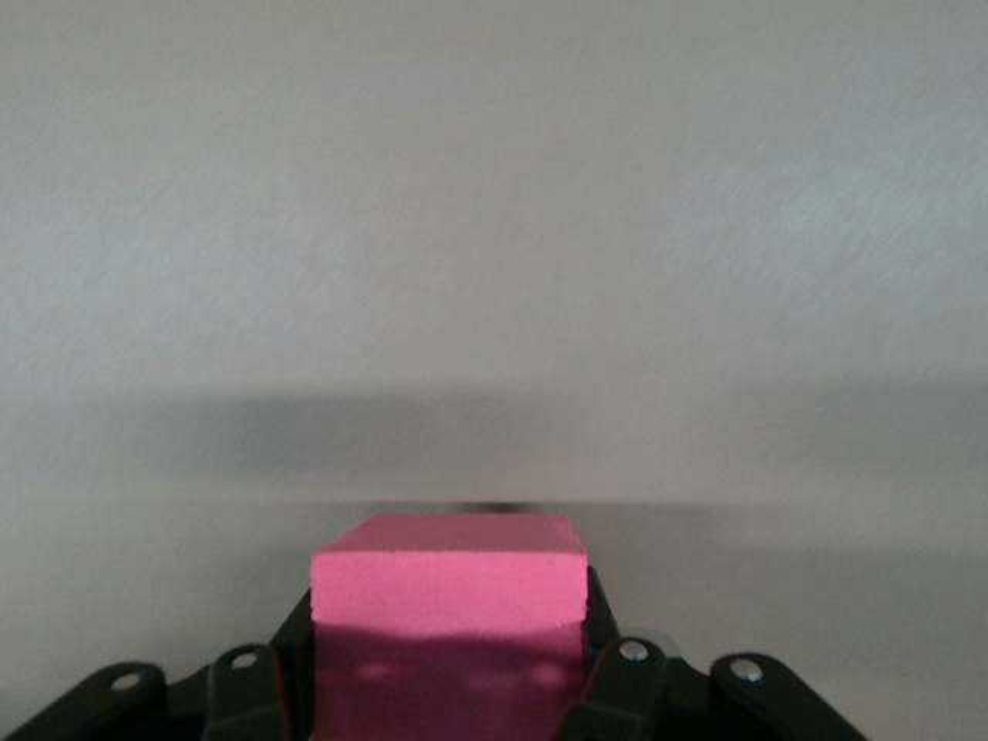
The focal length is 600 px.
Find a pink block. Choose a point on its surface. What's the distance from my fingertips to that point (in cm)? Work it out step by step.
Where the fingertips would meet: pixel (458, 590), depth ≈ 16.4 cm
Pink block: pixel (448, 616), depth ≈ 12.3 cm
Forward = object depth − fingertip depth = 12.3 − 16.4 = -4.1 cm
Right of the fingertips ≈ 0.1 cm
Down from the fingertips ≈ -0.9 cm
Distance = √(forward² + right² + down²) = √((-4.1)² + 0.1² + (-0.9)²) = 4.2 cm
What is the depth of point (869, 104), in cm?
19.1
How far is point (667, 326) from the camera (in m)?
0.205
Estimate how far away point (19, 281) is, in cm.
23.9
